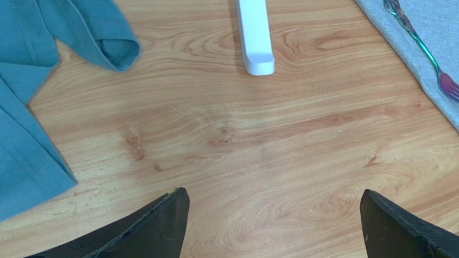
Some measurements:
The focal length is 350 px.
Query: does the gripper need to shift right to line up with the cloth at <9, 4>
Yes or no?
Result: No
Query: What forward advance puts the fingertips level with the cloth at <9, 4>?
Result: 203 millimeters ahead.
